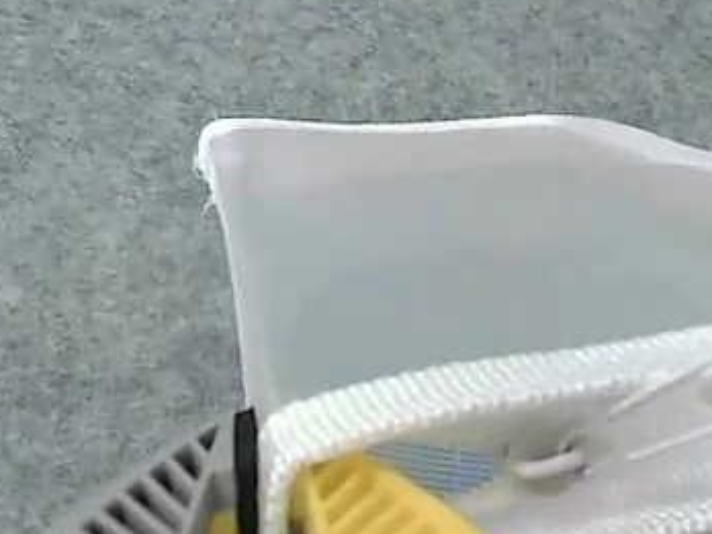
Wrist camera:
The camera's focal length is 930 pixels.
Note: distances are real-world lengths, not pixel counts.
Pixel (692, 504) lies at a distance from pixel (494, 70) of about 8.5 inches.
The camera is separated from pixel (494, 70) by 12.8 inches.
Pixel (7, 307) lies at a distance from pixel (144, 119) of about 2.9 inches.
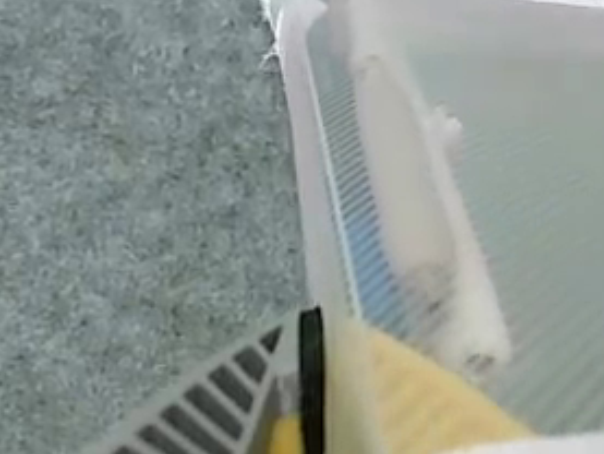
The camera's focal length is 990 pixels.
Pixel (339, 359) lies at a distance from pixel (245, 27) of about 5.8 inches.
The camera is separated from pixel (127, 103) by 10.0 inches.
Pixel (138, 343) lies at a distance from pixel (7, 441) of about 1.5 inches.
